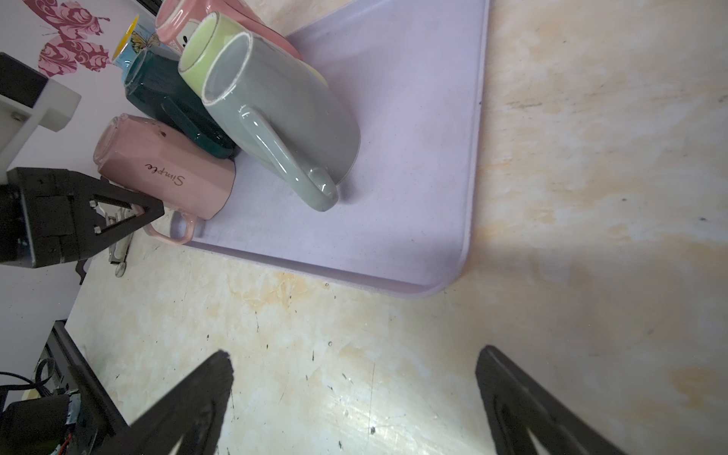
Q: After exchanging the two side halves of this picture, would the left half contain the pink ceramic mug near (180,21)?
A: No
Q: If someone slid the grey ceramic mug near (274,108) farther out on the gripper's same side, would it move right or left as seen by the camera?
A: Left
